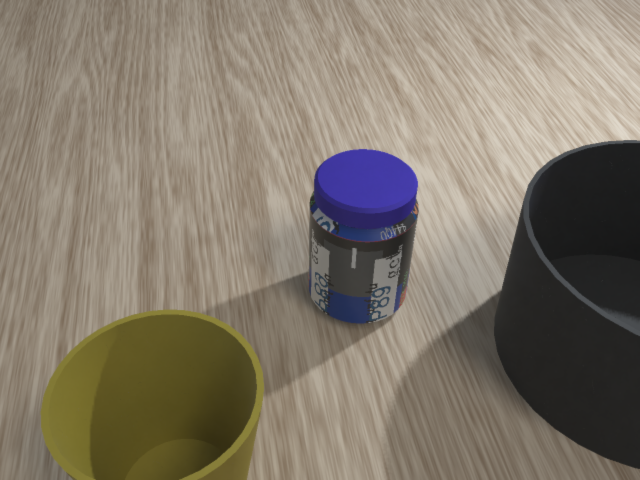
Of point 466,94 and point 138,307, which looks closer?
point 138,307

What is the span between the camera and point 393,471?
35.5 centimetres

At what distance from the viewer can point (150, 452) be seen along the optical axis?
14.01 inches

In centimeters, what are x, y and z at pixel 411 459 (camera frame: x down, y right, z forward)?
(11.6, 4.8, 36.0)

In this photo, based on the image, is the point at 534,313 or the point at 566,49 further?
the point at 566,49

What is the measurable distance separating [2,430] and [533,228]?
0.328m

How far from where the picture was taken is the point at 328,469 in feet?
1.165

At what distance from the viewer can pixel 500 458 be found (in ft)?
1.186

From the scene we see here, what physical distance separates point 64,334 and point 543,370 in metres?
0.280

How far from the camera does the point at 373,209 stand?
0.364 metres

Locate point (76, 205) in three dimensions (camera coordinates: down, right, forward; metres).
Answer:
(-0.026, -0.181, 0.507)

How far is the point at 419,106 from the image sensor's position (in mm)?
618

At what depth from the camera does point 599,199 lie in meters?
0.440

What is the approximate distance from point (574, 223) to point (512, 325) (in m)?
0.107

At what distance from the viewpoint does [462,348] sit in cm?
41.5

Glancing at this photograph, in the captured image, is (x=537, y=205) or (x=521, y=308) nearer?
(x=521, y=308)

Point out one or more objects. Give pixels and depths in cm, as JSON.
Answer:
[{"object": "jar", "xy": [361, 234], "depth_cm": 37.4}]

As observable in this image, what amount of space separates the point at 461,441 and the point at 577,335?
0.289ft
